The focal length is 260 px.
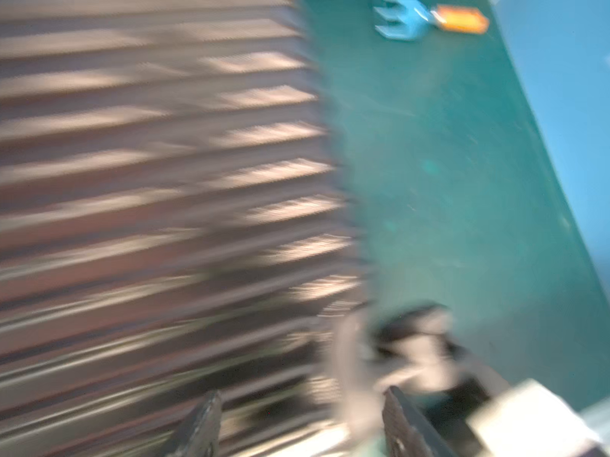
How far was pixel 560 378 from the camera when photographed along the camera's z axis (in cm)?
37.7

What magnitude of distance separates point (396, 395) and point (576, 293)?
1.677 ft

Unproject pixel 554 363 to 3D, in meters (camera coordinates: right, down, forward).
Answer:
(0.374, 0.189, 0.380)

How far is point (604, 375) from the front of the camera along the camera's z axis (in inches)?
15.35

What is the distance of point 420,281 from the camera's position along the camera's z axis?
1.187 feet

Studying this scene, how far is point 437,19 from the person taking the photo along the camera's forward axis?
0.424 m

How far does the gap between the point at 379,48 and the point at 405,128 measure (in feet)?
0.410

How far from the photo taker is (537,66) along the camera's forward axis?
44.3 centimetres

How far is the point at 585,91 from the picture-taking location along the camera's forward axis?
400 millimetres

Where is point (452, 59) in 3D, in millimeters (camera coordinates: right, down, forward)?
(239, -256, 417)

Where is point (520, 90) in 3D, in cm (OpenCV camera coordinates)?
(36.4, -21.7, 43.3)

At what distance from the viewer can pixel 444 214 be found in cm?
37.9

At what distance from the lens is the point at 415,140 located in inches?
15.27

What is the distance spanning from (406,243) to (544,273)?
236mm

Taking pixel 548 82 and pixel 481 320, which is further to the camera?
pixel 548 82

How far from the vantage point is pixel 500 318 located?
1.232ft

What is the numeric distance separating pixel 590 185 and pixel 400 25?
0.381m

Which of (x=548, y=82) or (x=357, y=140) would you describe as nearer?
(x=357, y=140)

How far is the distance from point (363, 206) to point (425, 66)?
0.242 m

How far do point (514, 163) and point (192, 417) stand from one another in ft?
1.708
